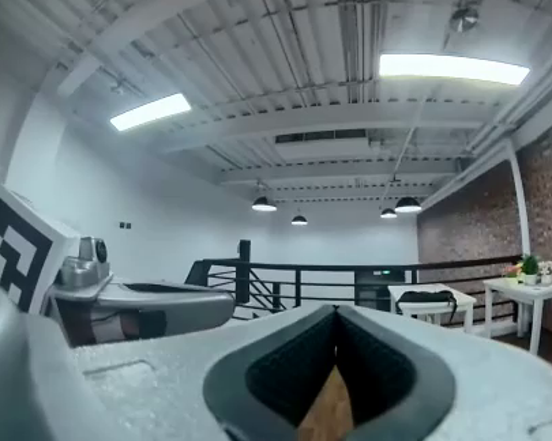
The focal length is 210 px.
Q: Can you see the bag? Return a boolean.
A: true
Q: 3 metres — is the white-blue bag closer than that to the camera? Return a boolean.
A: white-blue bag not found
